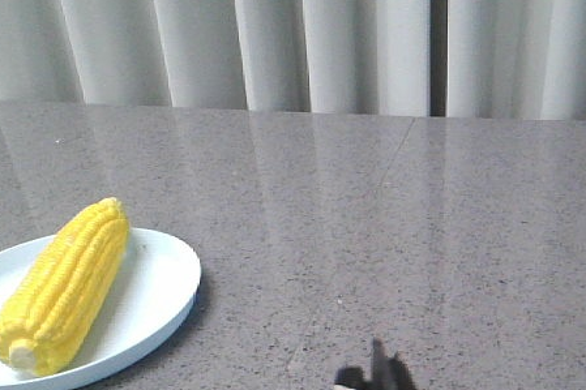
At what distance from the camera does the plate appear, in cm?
45.5 centimetres.
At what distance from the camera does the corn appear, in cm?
37.5 centimetres.
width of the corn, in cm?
4.8 centimetres.
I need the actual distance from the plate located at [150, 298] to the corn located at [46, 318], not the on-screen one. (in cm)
8.7 centimetres.
